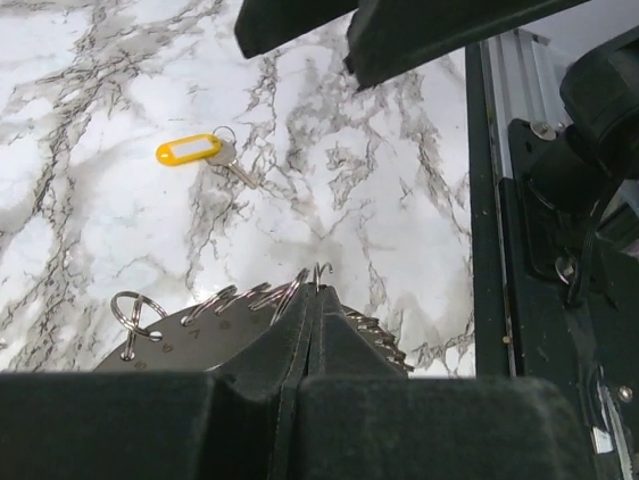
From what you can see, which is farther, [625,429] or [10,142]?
[10,142]

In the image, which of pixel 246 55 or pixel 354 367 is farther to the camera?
pixel 246 55

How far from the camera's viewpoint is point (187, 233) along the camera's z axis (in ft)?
0.99

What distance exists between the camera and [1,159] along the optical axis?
0.30m

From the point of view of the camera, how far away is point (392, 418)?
31 mm

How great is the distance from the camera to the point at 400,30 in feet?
0.34

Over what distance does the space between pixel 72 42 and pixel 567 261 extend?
0.46 meters

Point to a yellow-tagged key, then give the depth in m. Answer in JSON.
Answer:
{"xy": [190, 149], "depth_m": 0.341}

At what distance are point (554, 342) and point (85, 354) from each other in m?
0.31

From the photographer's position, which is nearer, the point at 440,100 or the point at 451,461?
the point at 451,461

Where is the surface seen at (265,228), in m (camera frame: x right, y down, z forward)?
(-0.038, -0.008, 0.320)

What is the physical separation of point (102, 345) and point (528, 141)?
1.372ft

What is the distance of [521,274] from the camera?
0.35 m

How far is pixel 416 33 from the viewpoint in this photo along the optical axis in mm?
106

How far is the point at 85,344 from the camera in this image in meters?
0.25

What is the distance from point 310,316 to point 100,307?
0.20 meters

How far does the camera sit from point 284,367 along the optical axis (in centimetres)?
8.2

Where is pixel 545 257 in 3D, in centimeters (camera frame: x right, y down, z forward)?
(18.6, 1.5, 35.8)
